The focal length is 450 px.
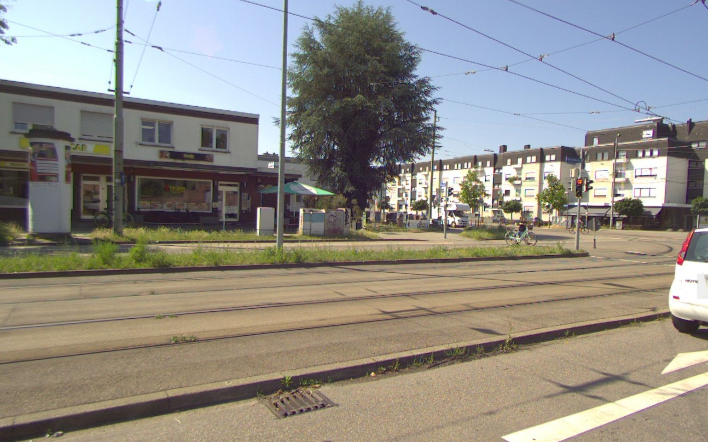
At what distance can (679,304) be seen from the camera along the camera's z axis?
623 centimetres

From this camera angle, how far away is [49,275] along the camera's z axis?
28.4 ft

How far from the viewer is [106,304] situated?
260 inches

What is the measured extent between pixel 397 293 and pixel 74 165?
79.5 ft

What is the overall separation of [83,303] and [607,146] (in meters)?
77.7

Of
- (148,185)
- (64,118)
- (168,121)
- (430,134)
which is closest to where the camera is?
(64,118)

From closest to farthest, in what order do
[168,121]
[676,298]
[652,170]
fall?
[676,298]
[168,121]
[652,170]

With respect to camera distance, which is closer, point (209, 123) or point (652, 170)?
point (209, 123)

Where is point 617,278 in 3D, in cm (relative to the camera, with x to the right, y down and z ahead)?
(648, 135, 1122)

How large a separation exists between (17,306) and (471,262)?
10770 mm

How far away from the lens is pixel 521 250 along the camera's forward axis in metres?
16.3

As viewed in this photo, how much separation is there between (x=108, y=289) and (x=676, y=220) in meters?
78.5

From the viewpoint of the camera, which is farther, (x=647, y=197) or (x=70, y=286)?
(x=647, y=197)

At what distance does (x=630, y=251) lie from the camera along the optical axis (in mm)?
19624

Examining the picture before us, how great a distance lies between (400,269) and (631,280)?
5.52 metres

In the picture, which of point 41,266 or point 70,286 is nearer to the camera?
point 70,286

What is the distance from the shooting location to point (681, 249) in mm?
6417

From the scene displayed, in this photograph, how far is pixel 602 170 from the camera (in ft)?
232

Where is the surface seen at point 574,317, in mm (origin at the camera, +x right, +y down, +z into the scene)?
(3220, 1362, 6644)

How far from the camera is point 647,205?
63785 mm

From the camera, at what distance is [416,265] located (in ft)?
40.4

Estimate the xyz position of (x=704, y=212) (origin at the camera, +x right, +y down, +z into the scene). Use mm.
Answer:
(43299, -994, 56479)

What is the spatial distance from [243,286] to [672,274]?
6898mm
